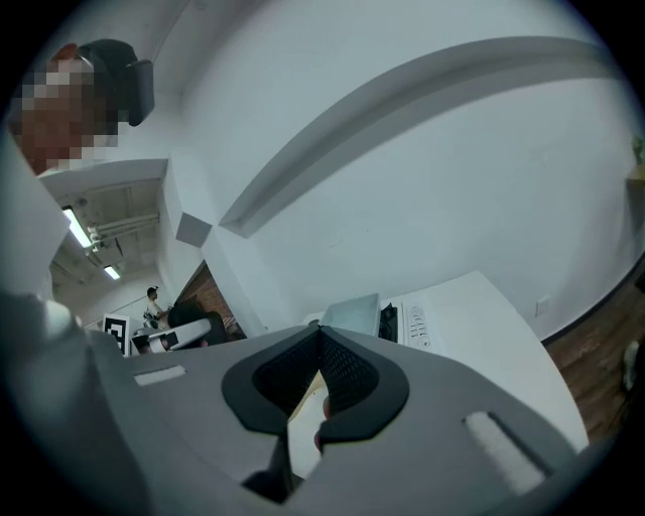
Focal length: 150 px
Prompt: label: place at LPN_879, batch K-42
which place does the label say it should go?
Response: it should go to LPN_879.

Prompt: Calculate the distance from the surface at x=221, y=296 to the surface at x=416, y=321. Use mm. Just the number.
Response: 2029

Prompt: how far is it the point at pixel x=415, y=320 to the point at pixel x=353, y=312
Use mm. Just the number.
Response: 169

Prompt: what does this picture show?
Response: a wide-angle view from a gripper with dark jaws, in a white-walled room with a white table and a person whose face is blurred out.

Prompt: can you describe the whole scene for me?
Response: it's an indoor space with plain white walls, a long recessed ledge in the wall and a wood-look floor. a grey gripper with black jaws fills the bottom of the view, with a white table holding a few items just beyond it. a person is close by at the upper left, and another person can be seen farther back in the next room.

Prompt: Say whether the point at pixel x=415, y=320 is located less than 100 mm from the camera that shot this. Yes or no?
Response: no

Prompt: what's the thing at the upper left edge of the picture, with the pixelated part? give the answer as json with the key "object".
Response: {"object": "person wearing a dark cap"}

